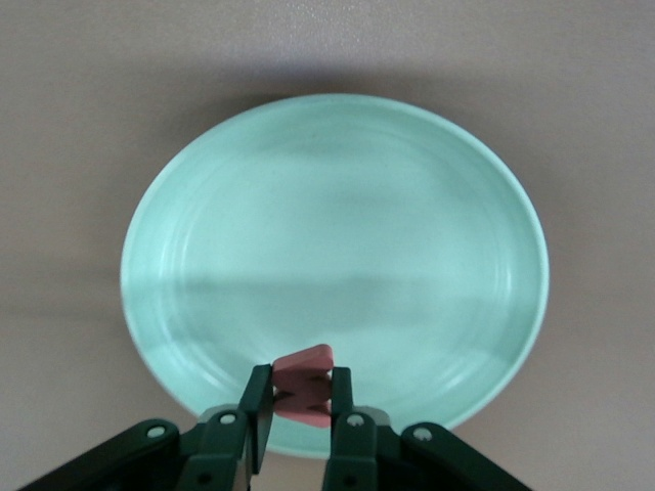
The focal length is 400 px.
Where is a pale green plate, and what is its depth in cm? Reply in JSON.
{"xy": [338, 224], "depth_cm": 19.1}
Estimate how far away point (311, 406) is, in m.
0.158
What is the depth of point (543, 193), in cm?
18.9
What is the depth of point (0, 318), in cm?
22.1
